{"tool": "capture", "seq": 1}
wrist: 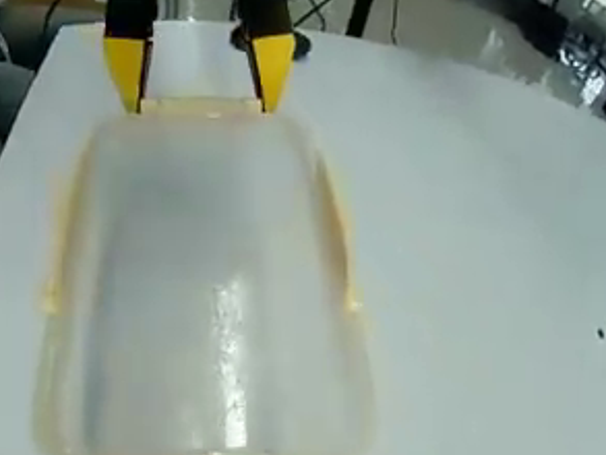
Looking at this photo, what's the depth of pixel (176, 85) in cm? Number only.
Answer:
44.0
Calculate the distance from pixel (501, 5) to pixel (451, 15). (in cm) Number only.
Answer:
124.6
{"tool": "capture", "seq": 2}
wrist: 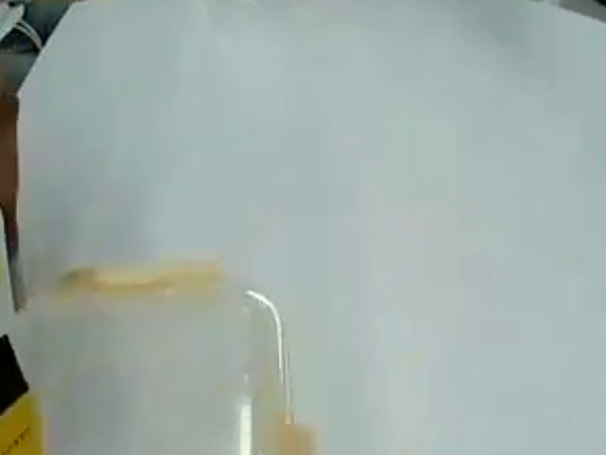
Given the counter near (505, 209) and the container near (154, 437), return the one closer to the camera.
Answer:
container
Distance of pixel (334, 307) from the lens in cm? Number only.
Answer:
23.1
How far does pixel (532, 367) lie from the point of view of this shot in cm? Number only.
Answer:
21.6
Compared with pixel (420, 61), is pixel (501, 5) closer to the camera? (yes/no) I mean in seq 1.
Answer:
No
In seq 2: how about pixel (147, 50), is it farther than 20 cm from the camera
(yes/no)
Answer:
Yes
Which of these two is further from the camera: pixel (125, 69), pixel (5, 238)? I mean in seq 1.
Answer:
pixel (5, 238)
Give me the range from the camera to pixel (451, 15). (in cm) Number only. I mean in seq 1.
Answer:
360.3
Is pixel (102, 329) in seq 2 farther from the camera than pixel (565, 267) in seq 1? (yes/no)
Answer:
No
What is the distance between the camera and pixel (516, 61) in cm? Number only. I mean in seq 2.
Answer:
42.5
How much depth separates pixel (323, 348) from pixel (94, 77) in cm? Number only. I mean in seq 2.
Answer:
15.2
